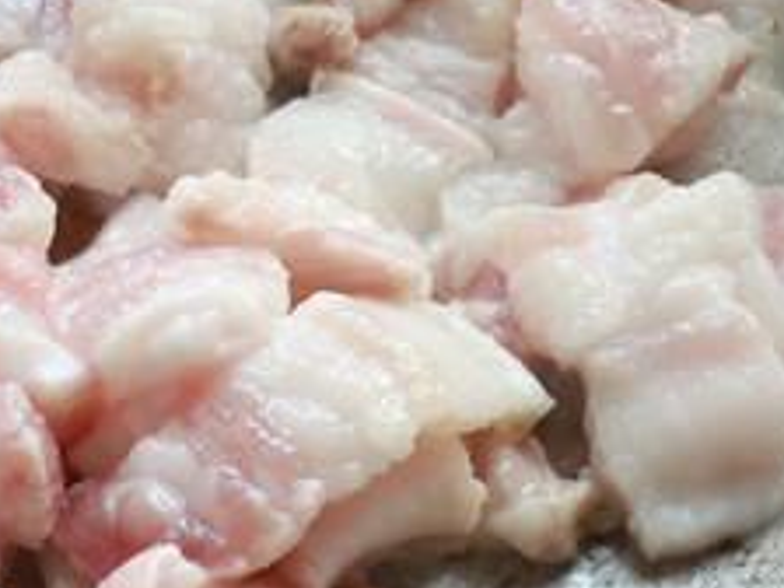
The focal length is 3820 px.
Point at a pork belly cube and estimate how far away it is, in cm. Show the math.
Location: (295, 432)
Edge pixels: (61, 544), (491, 341)
Span in the image = sqrt((491 - 61)**2 + (544 - 341)**2) = 476 px
True span ~ 4.4 cm
Depth = focal length * true span / span in the image = 3820 * 4.4 / 476 = 35.3 cm
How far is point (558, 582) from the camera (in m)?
0.364
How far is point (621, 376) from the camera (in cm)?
36.0
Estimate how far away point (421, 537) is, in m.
0.360
